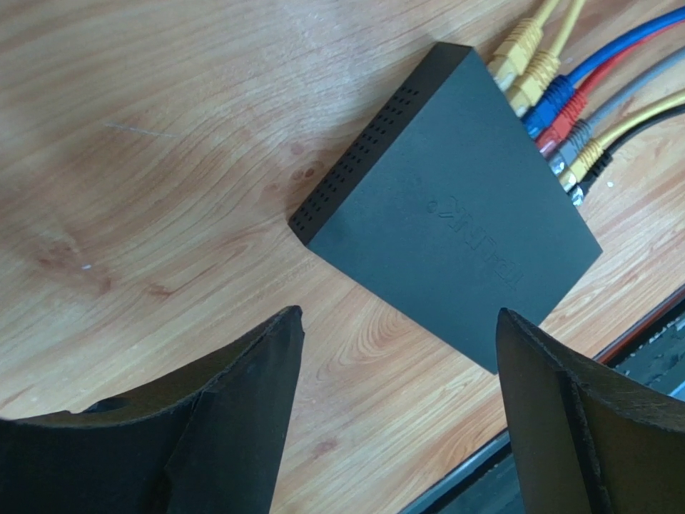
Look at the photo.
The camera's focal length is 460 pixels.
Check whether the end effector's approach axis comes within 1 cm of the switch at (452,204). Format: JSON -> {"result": false}
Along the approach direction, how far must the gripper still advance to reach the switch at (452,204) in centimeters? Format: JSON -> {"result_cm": 6.9}
